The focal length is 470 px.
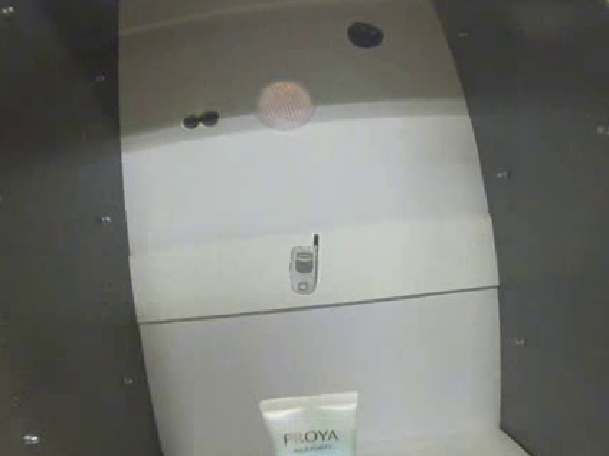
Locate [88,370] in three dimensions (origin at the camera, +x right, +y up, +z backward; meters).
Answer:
(-0.159, -0.115, -0.305)

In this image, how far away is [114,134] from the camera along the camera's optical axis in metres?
0.432

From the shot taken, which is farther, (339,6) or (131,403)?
(339,6)

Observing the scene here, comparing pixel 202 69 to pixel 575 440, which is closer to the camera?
pixel 575 440

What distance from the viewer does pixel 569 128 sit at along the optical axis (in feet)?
0.835

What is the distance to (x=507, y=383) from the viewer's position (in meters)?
0.385

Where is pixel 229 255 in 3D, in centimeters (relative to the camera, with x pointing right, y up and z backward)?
(-6.7, -2.8, -42.2)

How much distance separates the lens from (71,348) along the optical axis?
0.291 m

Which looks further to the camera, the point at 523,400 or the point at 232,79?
the point at 232,79

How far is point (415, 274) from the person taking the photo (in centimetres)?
41.4

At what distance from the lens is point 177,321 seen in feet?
1.360

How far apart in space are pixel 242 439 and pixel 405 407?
6.23 inches

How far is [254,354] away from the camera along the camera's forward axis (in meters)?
0.408

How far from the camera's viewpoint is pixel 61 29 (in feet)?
1.085

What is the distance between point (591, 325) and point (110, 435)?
358 mm

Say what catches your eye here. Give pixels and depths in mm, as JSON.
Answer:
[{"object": "open cabinet", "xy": [33, 248], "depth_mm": 269}]

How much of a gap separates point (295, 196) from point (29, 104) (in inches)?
9.65

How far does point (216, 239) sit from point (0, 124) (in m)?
0.229
